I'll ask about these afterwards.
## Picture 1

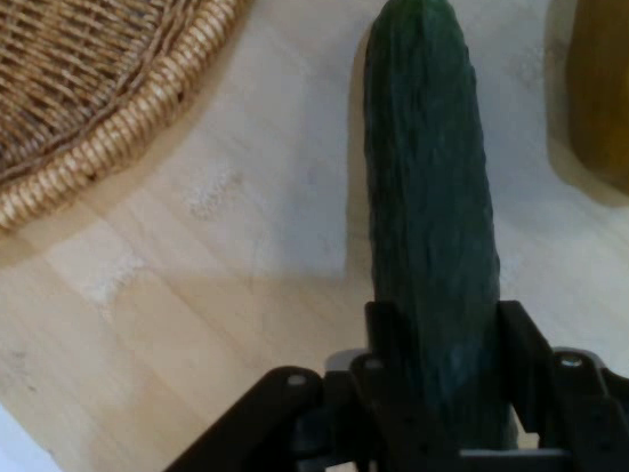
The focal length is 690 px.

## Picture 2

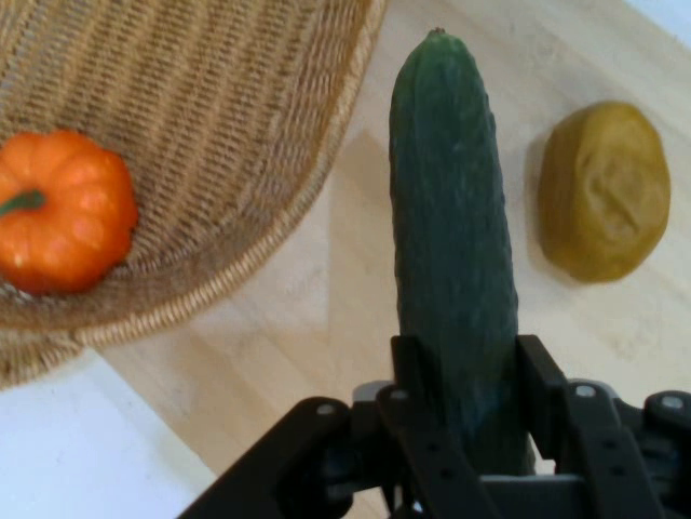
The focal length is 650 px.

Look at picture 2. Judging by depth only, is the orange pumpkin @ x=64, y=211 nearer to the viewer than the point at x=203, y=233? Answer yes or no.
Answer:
yes
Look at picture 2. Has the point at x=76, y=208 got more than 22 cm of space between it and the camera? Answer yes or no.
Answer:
yes
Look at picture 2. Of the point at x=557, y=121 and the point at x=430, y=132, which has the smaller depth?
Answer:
Pretty sure it's the point at x=430, y=132.
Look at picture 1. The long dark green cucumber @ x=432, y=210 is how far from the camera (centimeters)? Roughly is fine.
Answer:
I'd say 18 cm.
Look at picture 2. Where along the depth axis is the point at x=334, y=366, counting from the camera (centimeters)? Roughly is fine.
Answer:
About 34 cm from the camera.
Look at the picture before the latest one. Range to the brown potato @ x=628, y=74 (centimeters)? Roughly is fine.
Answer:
I'd estimate 21 cm.
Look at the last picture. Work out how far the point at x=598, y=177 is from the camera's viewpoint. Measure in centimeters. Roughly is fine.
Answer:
Roughly 30 cm from the viewpoint.
